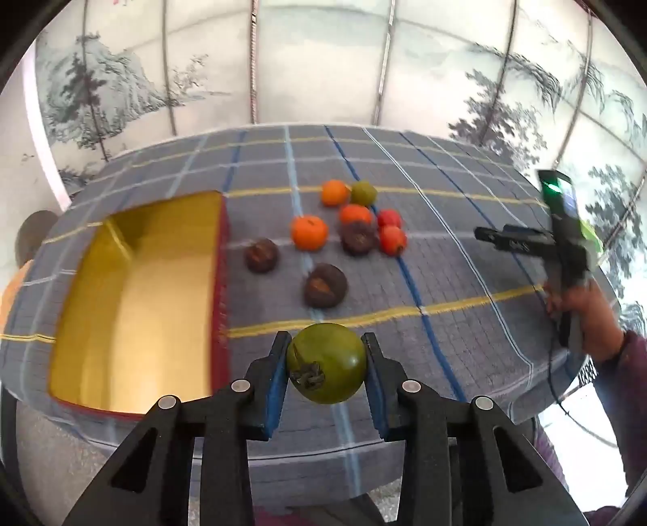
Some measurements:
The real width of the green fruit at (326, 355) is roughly 3.3 centimeters.
